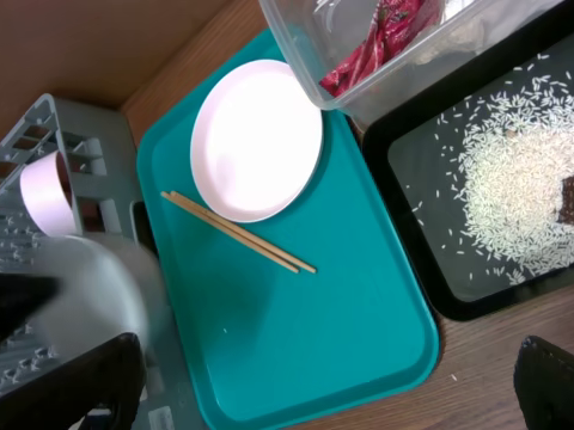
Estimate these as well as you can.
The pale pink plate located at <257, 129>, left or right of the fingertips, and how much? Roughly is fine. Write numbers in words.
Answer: Nine centimetres to the left
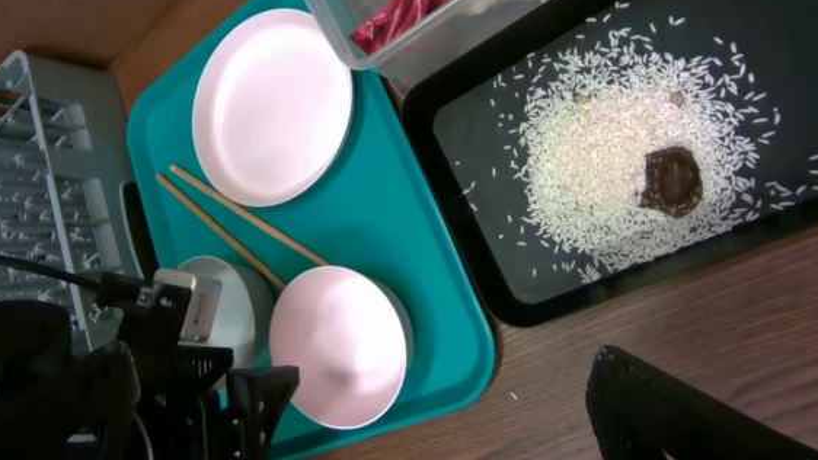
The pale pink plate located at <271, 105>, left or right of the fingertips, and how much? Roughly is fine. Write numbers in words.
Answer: Nine centimetres to the left
